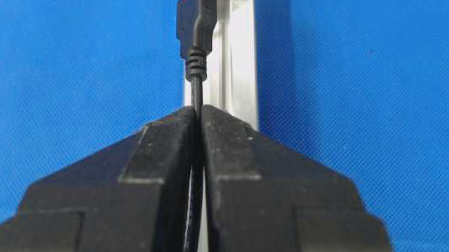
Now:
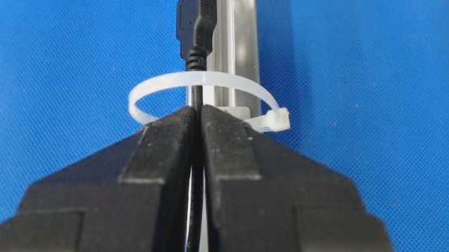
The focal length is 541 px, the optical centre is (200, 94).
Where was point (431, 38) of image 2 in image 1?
out of view
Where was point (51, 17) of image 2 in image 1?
out of view
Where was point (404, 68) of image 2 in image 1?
out of view
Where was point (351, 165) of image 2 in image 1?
[333, 21]
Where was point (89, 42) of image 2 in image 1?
out of view
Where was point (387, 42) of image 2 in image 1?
out of view
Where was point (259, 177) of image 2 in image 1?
on the gripper
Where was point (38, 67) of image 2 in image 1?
out of view
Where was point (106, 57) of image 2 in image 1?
out of view
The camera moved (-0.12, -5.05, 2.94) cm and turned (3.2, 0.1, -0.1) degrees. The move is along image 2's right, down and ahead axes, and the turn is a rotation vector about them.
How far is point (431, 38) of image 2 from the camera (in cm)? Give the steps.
Match in image 1: out of view, so can't triangulate
Estimated depth ≈ 26.4 cm
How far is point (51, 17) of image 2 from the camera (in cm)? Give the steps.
Match in image 1: out of view, so can't triangulate
Estimated depth ≈ 26.3 cm
